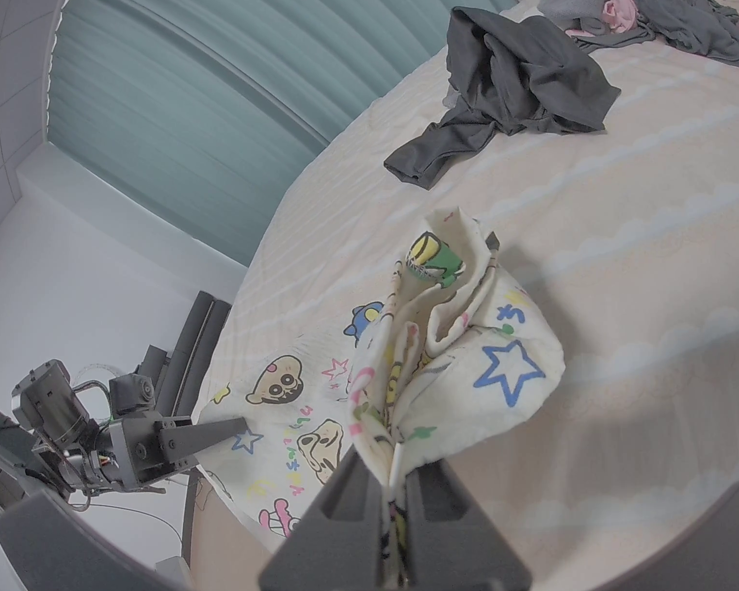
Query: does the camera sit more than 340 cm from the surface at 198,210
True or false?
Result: False.
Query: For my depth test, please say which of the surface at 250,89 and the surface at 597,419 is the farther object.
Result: The surface at 250,89.
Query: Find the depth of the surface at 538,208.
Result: About 17.4 cm.
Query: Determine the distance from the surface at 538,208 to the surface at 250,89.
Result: About 169.7 cm.
